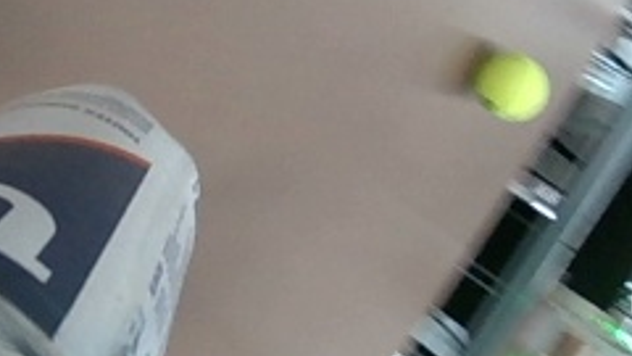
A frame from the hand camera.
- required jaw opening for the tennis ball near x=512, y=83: 7 centimetres
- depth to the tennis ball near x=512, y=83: 101 centimetres
